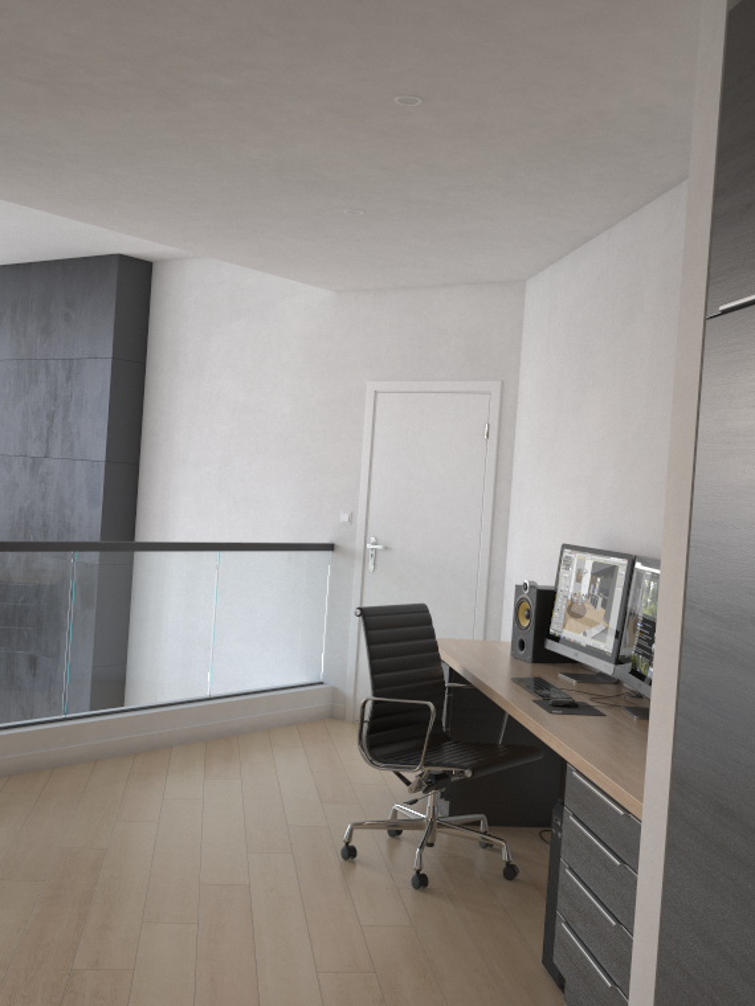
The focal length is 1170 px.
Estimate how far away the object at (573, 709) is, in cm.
408.8
